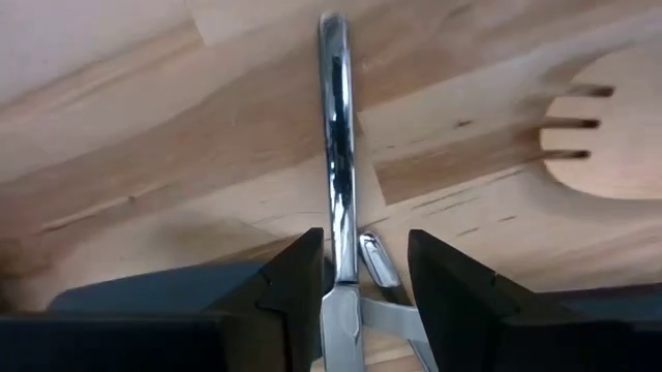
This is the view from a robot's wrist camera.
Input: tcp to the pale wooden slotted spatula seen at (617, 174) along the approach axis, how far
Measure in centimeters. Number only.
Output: 6.2
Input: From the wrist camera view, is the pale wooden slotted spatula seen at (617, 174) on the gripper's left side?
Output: No
